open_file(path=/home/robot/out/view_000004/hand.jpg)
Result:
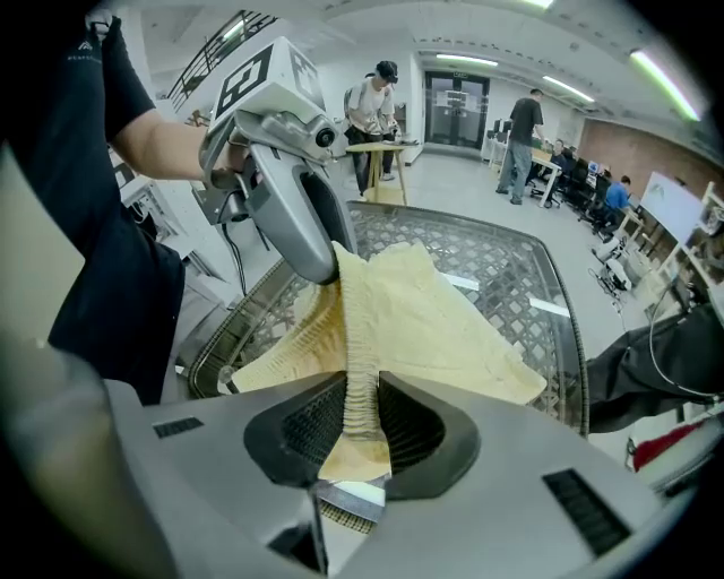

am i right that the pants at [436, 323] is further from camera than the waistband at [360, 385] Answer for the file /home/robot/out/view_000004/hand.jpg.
Yes

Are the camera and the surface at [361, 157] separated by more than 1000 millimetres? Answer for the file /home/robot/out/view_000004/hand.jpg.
Yes

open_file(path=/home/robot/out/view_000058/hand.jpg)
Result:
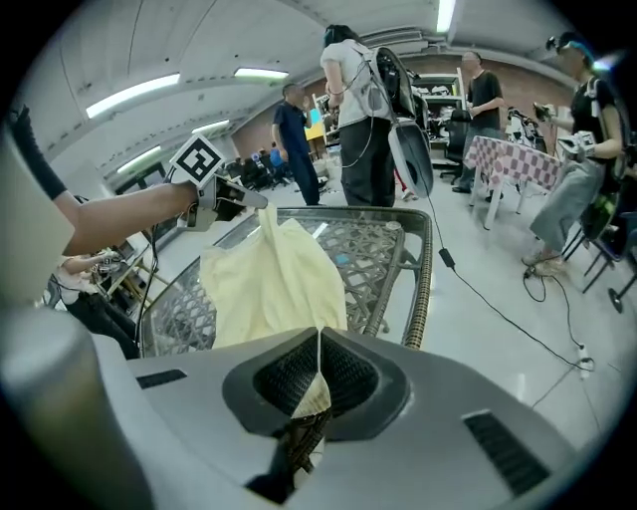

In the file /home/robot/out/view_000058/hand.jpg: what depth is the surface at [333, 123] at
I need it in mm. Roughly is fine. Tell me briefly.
It's about 2956 millimetres away.

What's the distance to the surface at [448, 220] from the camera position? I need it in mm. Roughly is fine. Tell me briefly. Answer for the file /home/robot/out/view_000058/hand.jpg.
Estimated at 1228 millimetres.

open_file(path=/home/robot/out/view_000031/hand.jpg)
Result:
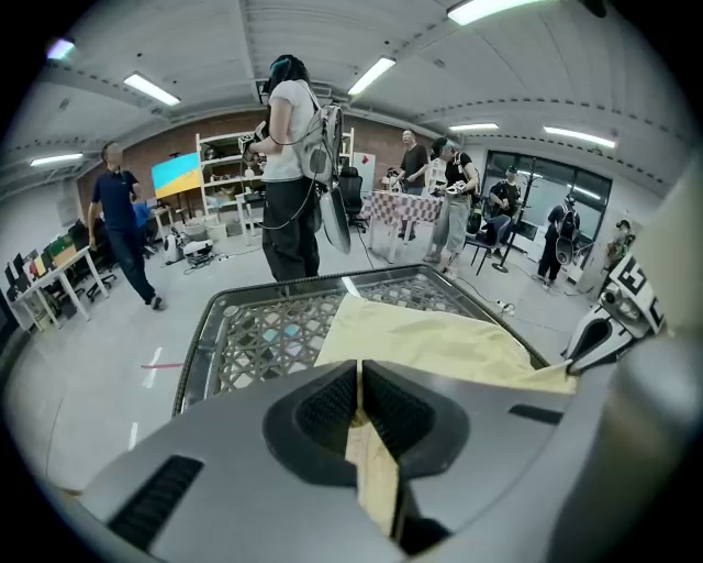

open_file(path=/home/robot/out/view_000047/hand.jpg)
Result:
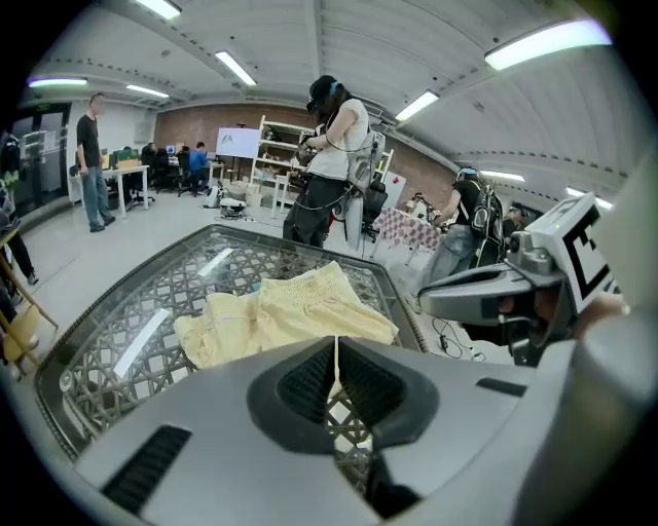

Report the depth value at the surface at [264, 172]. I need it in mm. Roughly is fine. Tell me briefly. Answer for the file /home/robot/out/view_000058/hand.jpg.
I'd estimate 4233 millimetres.

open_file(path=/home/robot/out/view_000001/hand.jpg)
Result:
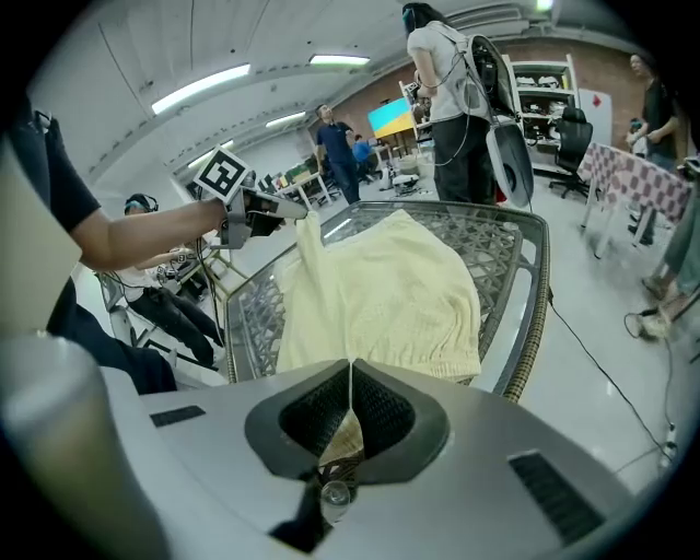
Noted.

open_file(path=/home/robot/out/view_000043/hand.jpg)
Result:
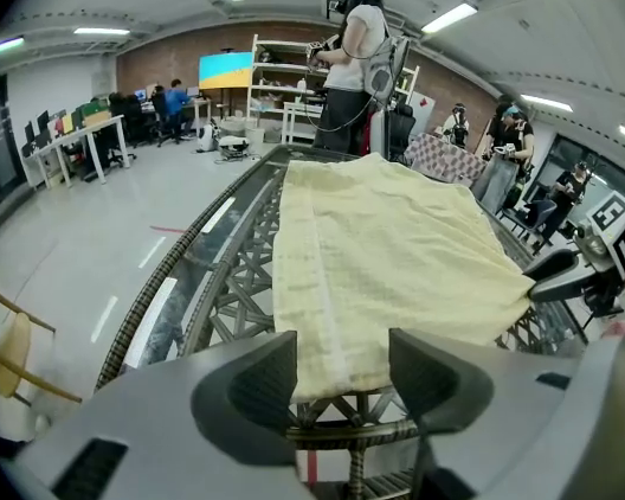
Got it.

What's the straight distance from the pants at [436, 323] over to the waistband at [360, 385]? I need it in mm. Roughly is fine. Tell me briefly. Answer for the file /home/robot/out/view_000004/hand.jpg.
Close to 152 millimetres.

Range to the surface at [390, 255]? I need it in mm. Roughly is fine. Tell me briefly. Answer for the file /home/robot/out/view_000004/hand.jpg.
Approximately 312 millimetres.

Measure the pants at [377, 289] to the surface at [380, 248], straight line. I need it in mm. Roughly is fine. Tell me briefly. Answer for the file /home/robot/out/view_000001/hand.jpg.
Just about 103 millimetres.

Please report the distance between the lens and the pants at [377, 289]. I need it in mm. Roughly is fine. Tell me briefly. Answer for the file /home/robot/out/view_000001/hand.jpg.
Somewhere near 235 millimetres.

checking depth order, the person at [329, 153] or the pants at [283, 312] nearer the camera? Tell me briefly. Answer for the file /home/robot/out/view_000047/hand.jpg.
Closer: the pants

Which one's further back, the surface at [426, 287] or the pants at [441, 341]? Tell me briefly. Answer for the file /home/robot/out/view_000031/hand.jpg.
The surface at [426, 287], it's more distant.

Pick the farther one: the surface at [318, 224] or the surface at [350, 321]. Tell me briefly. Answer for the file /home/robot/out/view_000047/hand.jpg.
The surface at [318, 224] is further.

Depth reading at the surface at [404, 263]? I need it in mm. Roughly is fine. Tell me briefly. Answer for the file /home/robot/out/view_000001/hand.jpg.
Its depth is about 252 millimetres.

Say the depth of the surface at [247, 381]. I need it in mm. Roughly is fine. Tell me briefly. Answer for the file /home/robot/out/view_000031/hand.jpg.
198 millimetres.

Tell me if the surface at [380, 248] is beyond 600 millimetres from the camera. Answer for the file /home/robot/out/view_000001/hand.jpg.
No

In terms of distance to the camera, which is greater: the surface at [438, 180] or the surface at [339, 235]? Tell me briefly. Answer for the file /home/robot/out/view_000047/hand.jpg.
The surface at [438, 180].

